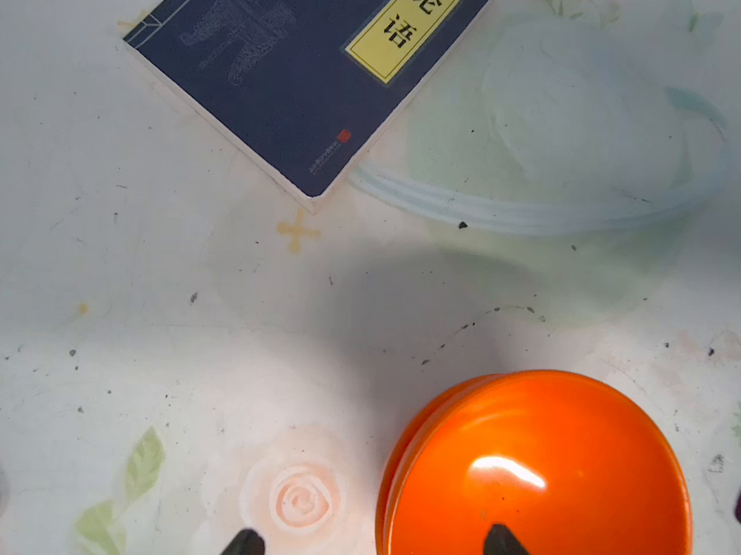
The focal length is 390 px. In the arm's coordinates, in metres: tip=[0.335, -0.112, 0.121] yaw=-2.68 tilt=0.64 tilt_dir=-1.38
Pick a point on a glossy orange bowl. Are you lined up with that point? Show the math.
Glossy orange bowl: pixel (533, 452)
Where the gripper would land if lowered straight down: (333, 442)
Gap right in the image ≈ 0.085 m
Gap up in the image ≈ 0.000 m
Image right, in the arm's axes = (cos(yaw), sin(yaw)) = (cos(-2.68), sin(-2.68)) = (-0.895, -0.445)
Image up, in the arm's axes = (-sin(yaw), cos(yaw)) = (0.445, -0.895)
Move = gap right * image right + gap up * image up = 0.085 * (-0.895, -0.445) + 0.000 * (0.445, -0.895) = (-0.076, -0.038) m
Goal = tip + move = (0.335, -0.112) + (-0.076, -0.038) = (0.259, -0.150) m
Distance to move = sqrt((-0.076)^2 + (-0.038)^2) = 0.085 m
Lined up (within 0.02 m)? 0.085 >= 0.02, so no
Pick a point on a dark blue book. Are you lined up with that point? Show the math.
Dark blue book: pixel (297, 38)
Where the gripper would land if lowered straight down: (333, 442)
Gap right in the image ≈ -0.022 m
Gap up in the image ≈ 0.202 m
Image right, in the arm's axes = (cos(yaw), sin(yaw)) = (cos(-2.68), sin(-2.68)) = (-0.895, -0.445)
Image up, in the arm's axes = (-sin(yaw), cos(yaw)) = (0.445, -0.895)
Move = gap right * image right + gap up * image up = -0.022 * (-0.895, -0.445) + 0.202 * (0.445, -0.895) = (0.110, -0.171) m
Goal = tip + move = (0.335, -0.112) + (0.110, -0.171) = (0.445, -0.283) m
Distance to move = sqrt(0.110^2 + (-0.171)^2) = 0.203 m
Lined up (within 0.02 m)? 0.203 >= 0.02, so no
